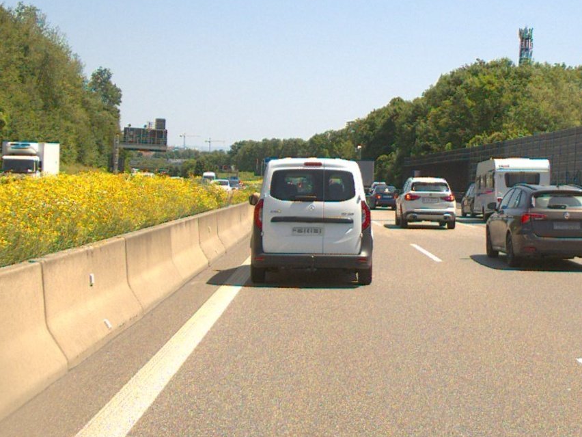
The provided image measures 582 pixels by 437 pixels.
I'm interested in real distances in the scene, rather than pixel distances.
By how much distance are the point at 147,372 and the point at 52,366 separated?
3.12ft

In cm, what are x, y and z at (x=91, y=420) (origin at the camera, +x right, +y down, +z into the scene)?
(-126, 121, 711)

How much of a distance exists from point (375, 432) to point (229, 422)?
3.13 ft

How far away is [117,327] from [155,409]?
3184 mm

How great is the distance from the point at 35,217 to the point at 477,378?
157 inches

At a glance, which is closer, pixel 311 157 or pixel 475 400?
pixel 475 400

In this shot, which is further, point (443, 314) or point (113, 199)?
point (113, 199)

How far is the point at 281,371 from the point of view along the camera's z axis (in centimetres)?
897

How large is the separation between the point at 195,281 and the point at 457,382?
8607 mm

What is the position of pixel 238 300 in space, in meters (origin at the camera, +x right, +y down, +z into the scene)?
(-0.66, 0.99, 14.15)

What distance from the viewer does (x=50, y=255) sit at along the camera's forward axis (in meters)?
9.48

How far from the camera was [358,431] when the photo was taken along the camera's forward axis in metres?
6.80

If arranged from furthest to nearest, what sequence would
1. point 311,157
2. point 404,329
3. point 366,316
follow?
point 311,157
point 366,316
point 404,329

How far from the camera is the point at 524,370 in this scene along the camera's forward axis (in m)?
9.13

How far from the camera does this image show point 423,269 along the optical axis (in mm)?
19448

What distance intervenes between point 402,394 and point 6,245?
116 inches

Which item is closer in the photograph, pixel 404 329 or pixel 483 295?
pixel 404 329

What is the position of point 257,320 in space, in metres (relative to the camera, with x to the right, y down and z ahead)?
(-0.36, 1.06, 12.23)

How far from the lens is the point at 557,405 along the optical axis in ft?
25.2

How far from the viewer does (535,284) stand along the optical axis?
16.8 meters

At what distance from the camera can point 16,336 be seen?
7.82 meters

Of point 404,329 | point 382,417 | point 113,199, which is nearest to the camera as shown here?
point 382,417

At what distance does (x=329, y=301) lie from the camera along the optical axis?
14.2 metres
